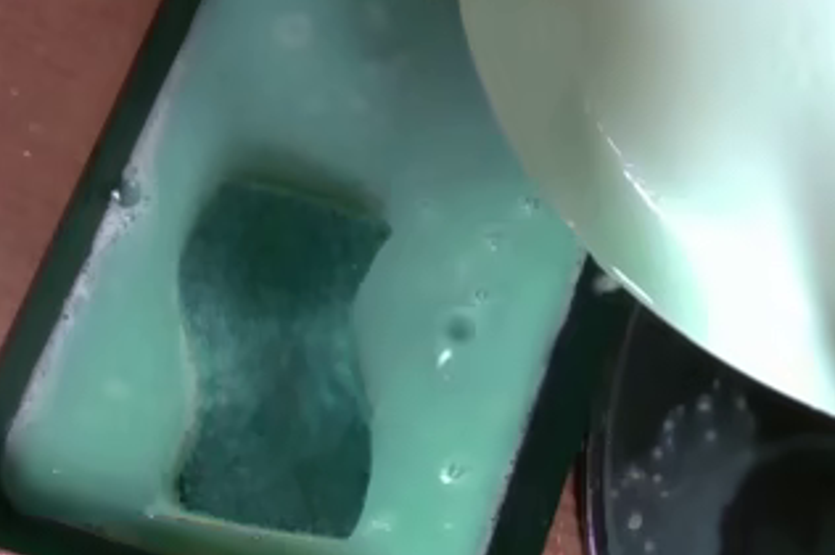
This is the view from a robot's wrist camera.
pixel of the dark teal sponge: 278,355
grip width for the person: no person visible
